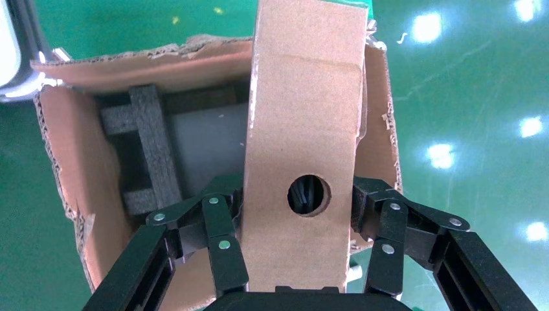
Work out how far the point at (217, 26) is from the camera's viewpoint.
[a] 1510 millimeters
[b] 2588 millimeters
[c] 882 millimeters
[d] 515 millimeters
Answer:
[d] 515 millimeters
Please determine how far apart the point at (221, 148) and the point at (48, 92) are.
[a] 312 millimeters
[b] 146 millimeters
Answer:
[a] 312 millimeters
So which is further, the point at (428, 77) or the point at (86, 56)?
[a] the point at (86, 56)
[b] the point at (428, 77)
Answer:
[b] the point at (428, 77)
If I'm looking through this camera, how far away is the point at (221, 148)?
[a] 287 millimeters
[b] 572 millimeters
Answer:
[b] 572 millimeters
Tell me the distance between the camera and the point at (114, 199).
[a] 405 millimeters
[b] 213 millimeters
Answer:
[a] 405 millimeters
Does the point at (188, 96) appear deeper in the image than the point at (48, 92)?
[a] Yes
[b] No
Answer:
[a] Yes
